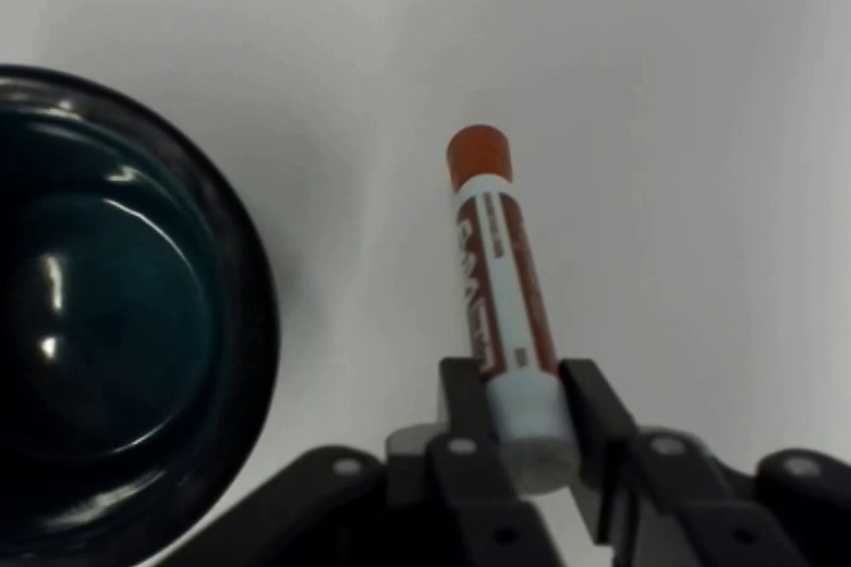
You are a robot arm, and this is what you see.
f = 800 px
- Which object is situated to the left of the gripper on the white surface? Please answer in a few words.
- A dark, glossy round bowl.
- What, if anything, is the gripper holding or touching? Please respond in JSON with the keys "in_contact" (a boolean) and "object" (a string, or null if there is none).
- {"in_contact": true, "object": "marker"}
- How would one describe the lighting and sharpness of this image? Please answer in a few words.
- Dim lighting, slightly soft focus.
